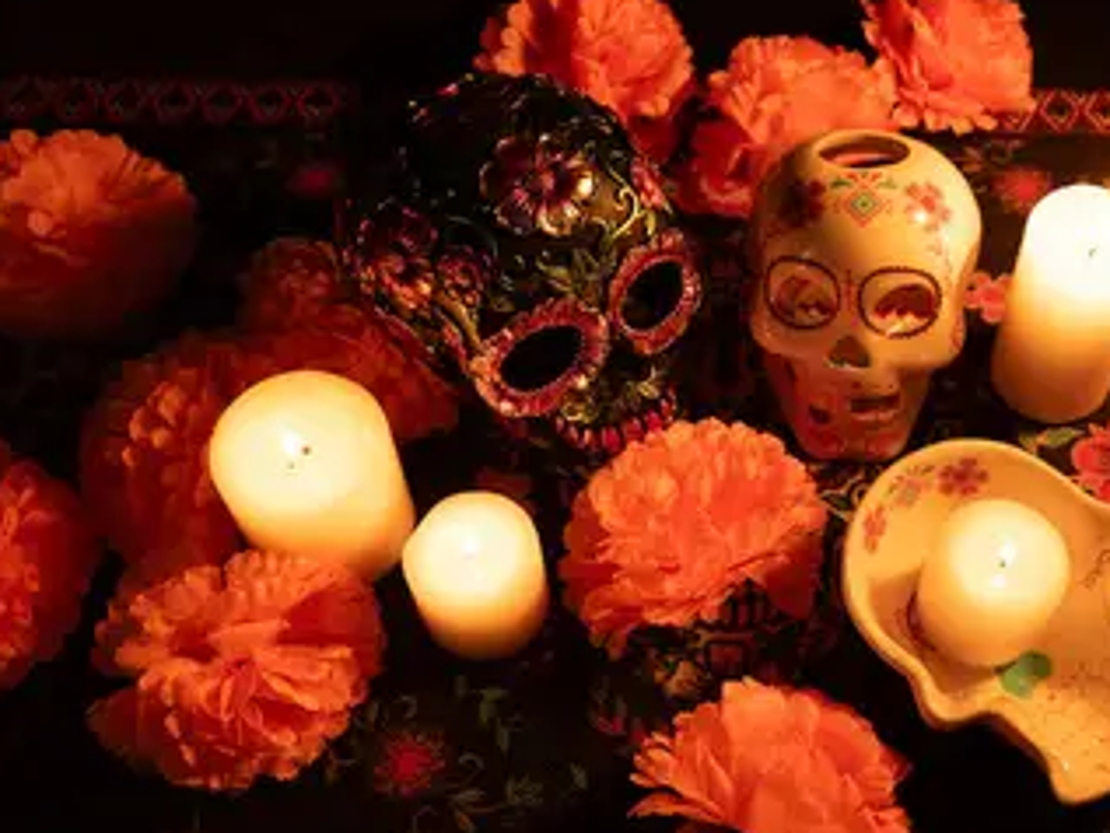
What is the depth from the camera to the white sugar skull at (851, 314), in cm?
77.4
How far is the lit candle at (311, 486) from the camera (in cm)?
77.6
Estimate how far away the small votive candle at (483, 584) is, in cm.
79.0
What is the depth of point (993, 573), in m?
0.753
